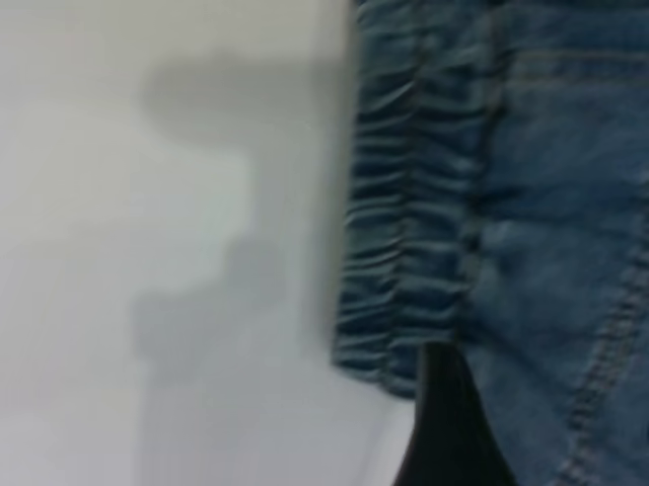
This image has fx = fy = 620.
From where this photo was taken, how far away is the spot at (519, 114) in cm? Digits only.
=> 18
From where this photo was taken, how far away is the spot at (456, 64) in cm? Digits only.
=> 18
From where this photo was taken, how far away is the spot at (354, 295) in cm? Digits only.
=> 20
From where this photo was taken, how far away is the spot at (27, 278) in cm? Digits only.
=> 20
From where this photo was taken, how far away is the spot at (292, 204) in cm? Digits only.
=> 21
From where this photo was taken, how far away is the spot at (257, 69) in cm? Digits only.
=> 20
